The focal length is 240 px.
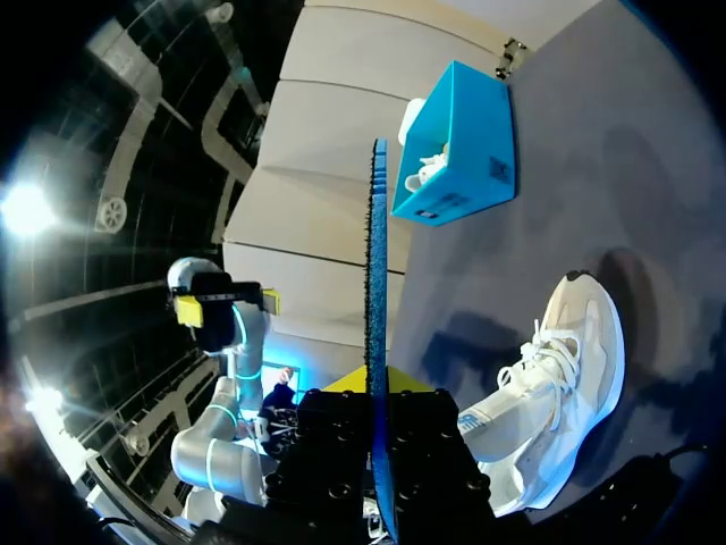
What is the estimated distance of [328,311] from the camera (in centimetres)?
180.7

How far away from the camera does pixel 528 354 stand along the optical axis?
0.583ft

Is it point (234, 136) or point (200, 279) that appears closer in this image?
point (200, 279)

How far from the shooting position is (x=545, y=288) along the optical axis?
26.9 cm

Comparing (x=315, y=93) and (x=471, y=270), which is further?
(x=315, y=93)

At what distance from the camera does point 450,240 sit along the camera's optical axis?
23.26 inches

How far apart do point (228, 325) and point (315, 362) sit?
5.925 feet

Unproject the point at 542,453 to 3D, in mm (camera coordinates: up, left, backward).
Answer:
(-144, -136, -122)

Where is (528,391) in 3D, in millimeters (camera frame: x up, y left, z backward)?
(-90, -121, -150)

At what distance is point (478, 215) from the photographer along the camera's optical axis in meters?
0.473

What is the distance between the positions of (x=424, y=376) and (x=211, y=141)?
601.1cm

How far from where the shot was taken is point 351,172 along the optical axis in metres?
1.792

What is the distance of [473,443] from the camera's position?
127 millimetres

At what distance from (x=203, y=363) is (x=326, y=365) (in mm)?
5653

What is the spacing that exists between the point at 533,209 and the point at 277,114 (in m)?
2.020

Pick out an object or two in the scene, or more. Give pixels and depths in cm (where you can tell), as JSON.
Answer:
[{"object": "shoe", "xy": [556, 380], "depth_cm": 14.1}, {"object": "insole", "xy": [376, 283]}]

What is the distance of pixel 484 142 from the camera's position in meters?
0.335

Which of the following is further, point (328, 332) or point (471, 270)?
point (328, 332)
